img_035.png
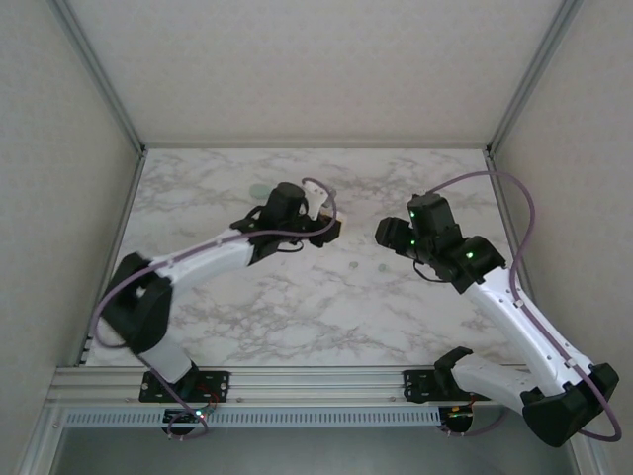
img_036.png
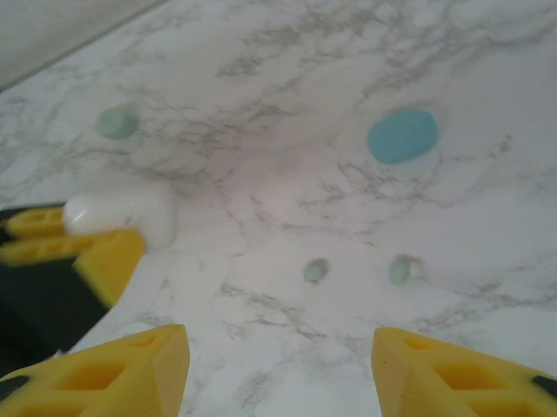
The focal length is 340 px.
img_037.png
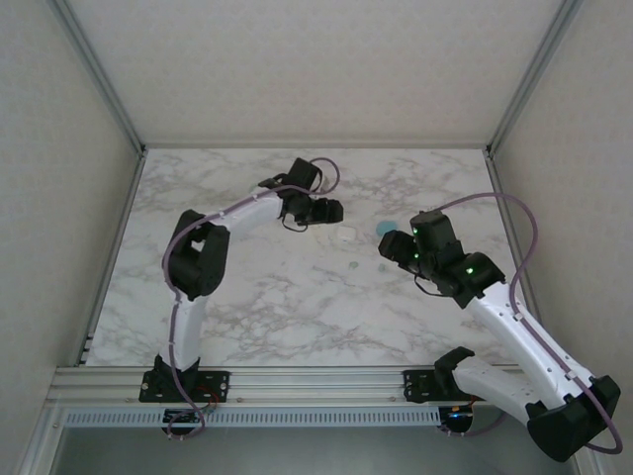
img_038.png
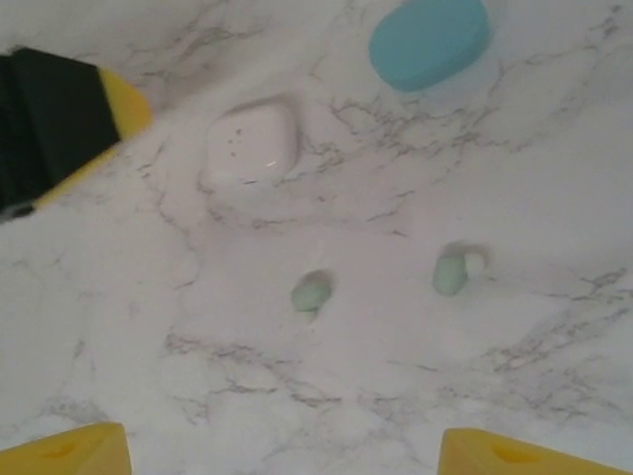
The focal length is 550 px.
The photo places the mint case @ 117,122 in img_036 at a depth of 18.7 inches.
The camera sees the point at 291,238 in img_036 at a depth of 13.8 inches.
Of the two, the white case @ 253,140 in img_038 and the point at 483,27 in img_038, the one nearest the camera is the point at 483,27 in img_038.
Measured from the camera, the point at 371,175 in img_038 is 12.0 inches away.
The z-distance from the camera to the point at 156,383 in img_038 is 13.7 inches.
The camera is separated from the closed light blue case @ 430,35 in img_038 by 10.8 inches.
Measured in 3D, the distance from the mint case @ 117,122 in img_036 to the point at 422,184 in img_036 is 15.9 inches.
